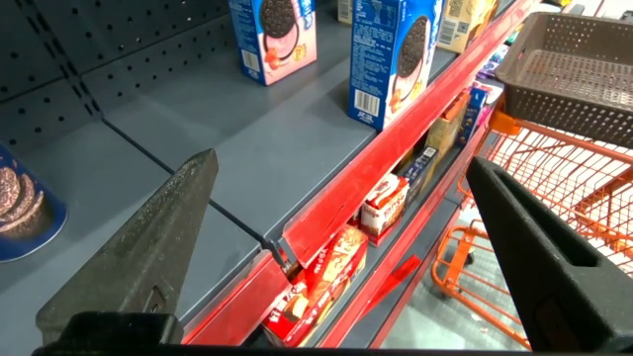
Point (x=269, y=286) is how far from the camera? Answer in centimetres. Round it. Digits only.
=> 28
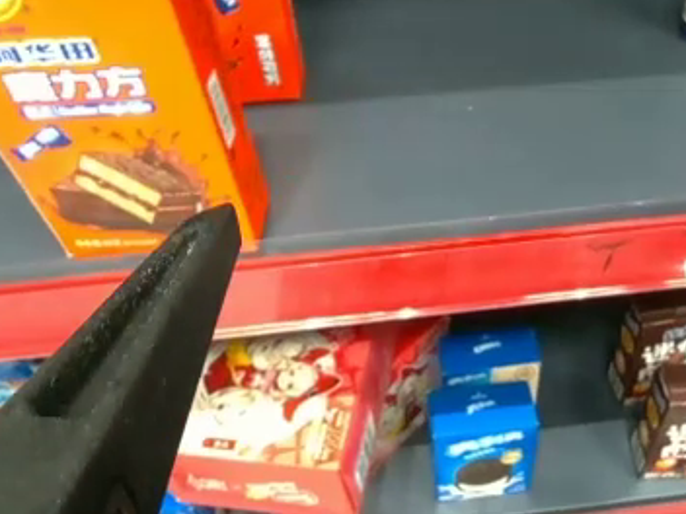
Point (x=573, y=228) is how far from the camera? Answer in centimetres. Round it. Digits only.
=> 31
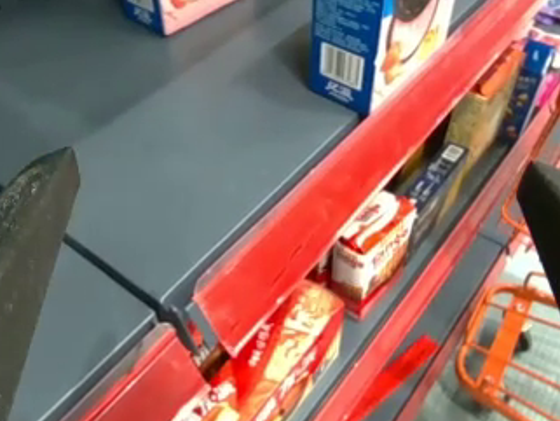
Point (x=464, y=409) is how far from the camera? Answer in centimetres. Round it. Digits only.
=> 112
